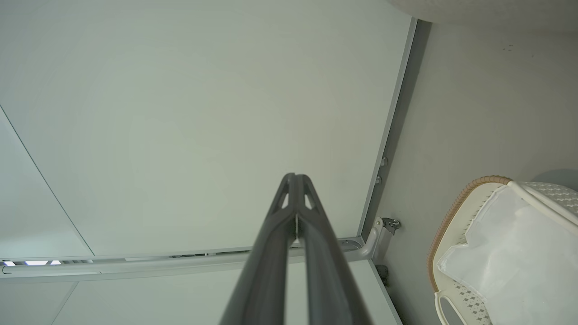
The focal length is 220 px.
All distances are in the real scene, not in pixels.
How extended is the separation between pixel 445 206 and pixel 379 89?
382 millimetres

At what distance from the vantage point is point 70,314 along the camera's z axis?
69.7 cm

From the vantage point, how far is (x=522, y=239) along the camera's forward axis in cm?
29.8

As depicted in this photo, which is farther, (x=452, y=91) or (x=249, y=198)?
(x=249, y=198)

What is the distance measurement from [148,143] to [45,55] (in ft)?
1.040

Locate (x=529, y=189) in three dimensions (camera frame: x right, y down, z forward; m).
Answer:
(0.312, 0.036, 0.274)

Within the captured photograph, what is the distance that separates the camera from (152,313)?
726mm

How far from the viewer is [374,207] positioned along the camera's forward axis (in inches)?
38.99

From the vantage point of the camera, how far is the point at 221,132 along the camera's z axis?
691 mm

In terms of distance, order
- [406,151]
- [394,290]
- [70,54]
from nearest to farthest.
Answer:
[70,54] < [406,151] < [394,290]

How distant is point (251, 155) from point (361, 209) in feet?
1.703

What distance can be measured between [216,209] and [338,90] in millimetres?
600

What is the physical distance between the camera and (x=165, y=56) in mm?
568

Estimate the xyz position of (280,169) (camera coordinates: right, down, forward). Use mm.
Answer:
(-29, 27, 783)

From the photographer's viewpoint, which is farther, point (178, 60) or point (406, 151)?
point (406, 151)

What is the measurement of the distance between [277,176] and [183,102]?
37.8cm

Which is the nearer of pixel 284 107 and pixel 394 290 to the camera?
pixel 284 107

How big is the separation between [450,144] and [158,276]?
107.1 centimetres

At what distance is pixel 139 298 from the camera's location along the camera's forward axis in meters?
0.765

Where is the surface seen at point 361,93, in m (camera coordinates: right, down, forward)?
(0.223, -0.209, 0.678)

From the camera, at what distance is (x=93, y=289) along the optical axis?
0.778 metres

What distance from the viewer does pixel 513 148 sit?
41.8 cm

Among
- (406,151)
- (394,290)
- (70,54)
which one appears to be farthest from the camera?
(394,290)
